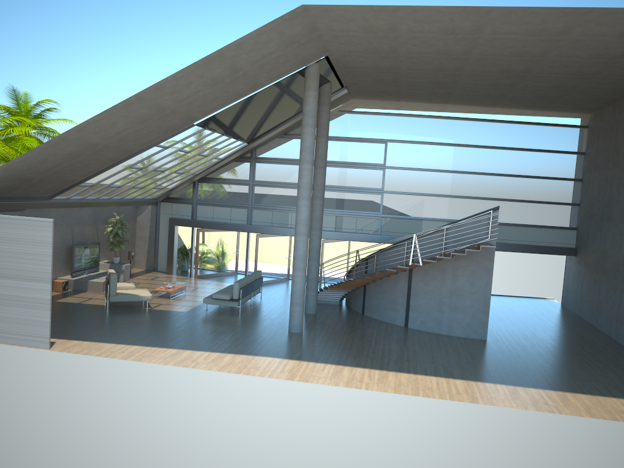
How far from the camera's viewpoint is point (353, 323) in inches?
609

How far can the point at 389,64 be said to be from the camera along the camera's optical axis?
46.4 feet

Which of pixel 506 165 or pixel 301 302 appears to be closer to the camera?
pixel 301 302

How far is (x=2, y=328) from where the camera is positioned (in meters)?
11.6

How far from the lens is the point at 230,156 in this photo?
64.1 ft

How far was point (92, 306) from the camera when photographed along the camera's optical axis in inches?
608

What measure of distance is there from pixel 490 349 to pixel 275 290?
8517 mm

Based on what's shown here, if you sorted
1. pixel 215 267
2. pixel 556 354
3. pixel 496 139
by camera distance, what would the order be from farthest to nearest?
pixel 215 267 → pixel 496 139 → pixel 556 354

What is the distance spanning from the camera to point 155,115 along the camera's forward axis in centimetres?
1234

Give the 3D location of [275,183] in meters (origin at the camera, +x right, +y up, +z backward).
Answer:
(-1.37, 1.90, -20.40)

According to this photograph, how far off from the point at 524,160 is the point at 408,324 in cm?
844

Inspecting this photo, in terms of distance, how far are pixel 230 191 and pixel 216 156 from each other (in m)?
2.37

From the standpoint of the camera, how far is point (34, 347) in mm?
11458

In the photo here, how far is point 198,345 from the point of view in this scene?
12426 mm

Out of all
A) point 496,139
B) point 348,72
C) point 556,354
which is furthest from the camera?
point 496,139

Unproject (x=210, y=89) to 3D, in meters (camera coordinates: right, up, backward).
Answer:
(-2.30, 3.27, -12.27)

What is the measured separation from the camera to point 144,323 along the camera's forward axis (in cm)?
1397

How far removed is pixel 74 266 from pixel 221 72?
9661 mm

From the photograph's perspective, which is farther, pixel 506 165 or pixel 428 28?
pixel 506 165

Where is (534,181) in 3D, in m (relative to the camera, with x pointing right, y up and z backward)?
(8.12, 1.90, -19.75)

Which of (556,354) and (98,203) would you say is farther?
(98,203)

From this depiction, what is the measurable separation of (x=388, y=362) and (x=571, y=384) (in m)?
3.83

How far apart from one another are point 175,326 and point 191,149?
5581 millimetres
